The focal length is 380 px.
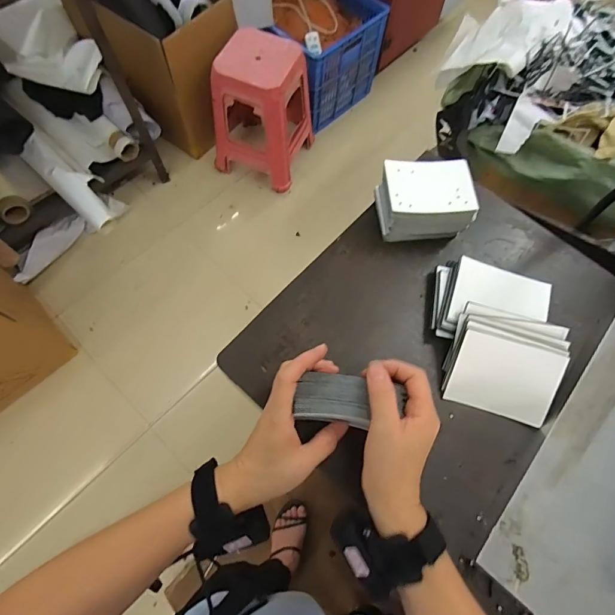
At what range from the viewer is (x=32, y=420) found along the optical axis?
1384mm

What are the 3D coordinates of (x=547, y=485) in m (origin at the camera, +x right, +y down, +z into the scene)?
(0.234, 0.173, 0.370)

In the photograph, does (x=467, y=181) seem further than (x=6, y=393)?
No

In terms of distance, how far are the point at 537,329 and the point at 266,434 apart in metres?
0.308

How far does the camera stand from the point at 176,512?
0.340 meters

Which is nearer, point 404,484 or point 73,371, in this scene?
point 404,484

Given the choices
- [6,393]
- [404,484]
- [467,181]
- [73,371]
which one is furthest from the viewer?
[73,371]

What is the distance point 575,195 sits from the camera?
2.882 ft

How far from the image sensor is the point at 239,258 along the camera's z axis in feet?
5.651

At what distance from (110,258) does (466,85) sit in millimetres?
1420

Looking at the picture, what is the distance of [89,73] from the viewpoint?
141.1 centimetres

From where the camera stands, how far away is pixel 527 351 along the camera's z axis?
40.5 centimetres

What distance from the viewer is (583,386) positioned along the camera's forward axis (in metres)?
0.407

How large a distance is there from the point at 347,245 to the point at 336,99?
1.570 meters

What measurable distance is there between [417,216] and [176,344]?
55.19 inches

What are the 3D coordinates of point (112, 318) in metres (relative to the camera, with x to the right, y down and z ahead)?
(-0.761, 0.043, 1.479)

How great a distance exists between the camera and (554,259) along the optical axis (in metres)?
0.496

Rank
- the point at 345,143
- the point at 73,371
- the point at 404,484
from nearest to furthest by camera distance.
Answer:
the point at 404,484
the point at 73,371
the point at 345,143

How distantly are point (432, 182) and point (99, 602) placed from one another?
20.41 inches

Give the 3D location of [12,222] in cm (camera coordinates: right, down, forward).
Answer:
(-107.5, -31.1, 138.6)

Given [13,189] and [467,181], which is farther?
[13,189]

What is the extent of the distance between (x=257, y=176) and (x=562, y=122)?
122.3cm

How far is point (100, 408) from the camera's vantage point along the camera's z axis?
5.007 ft
